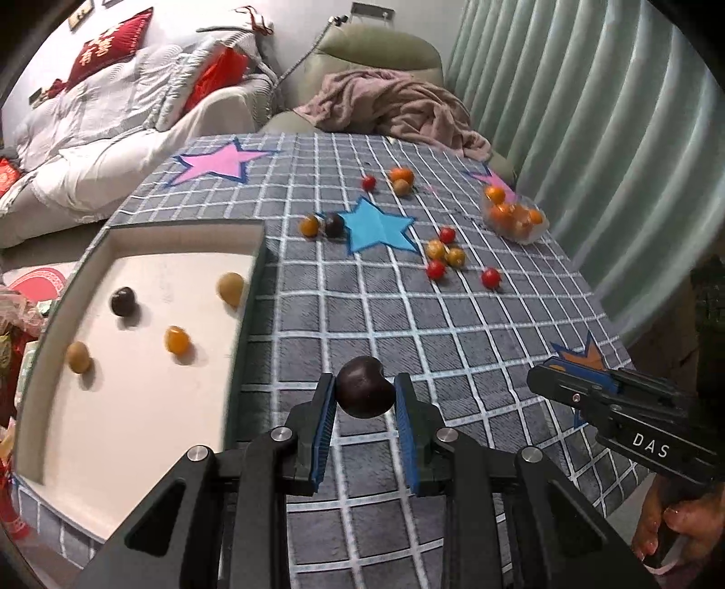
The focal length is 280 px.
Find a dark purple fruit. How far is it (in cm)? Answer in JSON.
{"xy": [363, 393], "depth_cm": 11.0}
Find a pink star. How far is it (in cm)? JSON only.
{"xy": [225, 162], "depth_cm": 40.6}
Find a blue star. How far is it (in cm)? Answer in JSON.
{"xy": [368, 225], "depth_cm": 33.2}
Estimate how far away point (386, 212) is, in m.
0.362
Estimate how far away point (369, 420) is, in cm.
18.4
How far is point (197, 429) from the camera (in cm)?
15.2
